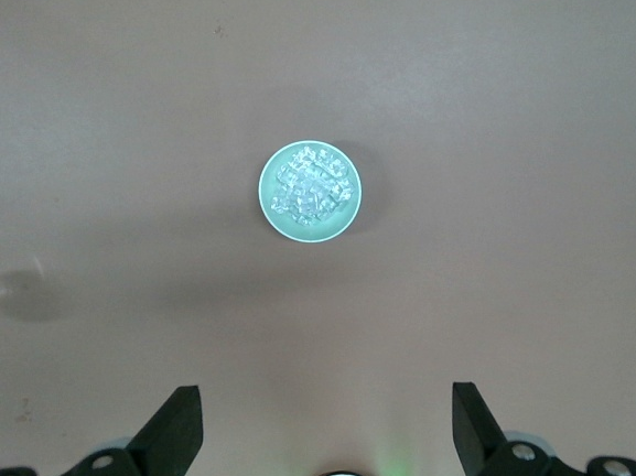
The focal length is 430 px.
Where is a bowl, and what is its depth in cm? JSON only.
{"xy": [271, 207], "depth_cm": 57.6}
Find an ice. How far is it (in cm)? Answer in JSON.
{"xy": [311, 185], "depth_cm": 57.8}
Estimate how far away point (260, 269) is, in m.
0.634
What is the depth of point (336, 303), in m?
0.649
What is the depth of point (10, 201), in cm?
60.4
